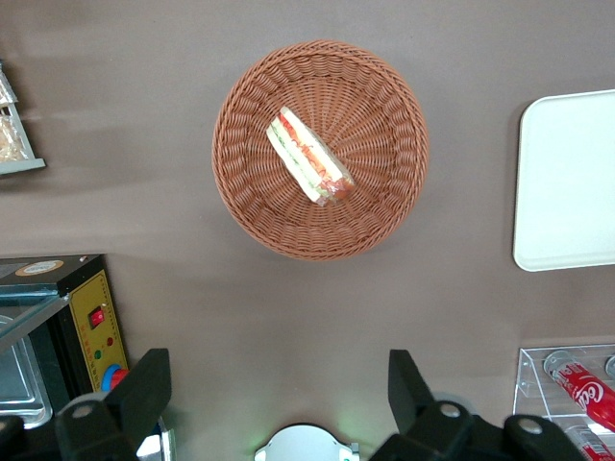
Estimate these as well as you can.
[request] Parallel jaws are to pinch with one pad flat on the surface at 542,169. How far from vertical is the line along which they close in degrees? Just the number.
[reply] 1
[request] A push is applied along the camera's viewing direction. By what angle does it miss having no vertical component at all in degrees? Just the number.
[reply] 73
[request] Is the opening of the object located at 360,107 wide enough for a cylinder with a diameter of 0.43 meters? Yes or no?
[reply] No
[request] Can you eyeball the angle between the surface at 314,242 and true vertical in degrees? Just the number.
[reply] 36
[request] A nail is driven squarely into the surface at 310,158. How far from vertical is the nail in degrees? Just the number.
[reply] 42
